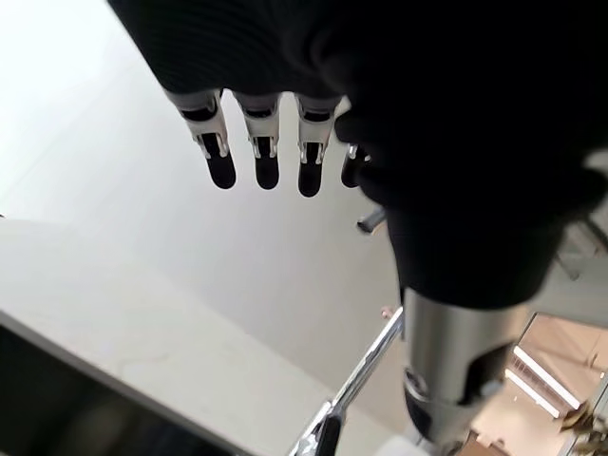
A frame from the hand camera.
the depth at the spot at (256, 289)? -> 106.5 cm
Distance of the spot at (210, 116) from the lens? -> 12.8 cm
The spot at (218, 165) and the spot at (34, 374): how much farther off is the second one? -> 14.7 cm
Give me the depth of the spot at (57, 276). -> 50.3 cm
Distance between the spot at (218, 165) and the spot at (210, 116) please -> 4.5 cm
